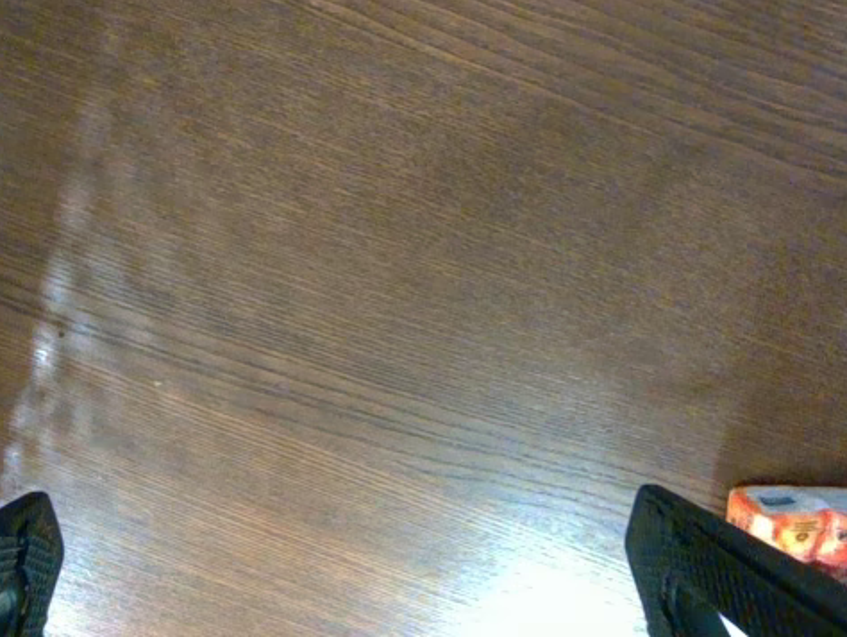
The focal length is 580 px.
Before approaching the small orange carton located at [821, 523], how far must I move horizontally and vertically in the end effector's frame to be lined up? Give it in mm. right 192 millimetres, down 105 millimetres
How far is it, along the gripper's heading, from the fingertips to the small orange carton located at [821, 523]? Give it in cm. 10.2 centimetres
